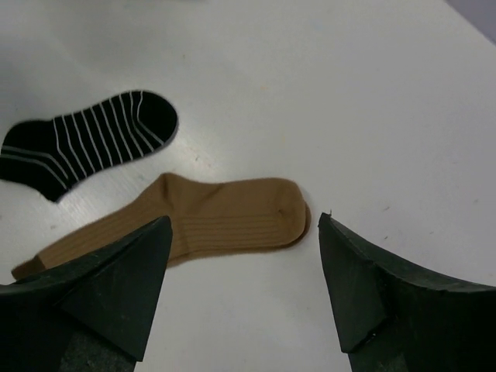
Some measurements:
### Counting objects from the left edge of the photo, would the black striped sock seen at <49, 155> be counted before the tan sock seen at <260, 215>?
yes

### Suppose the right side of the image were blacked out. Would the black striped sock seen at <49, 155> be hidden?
no

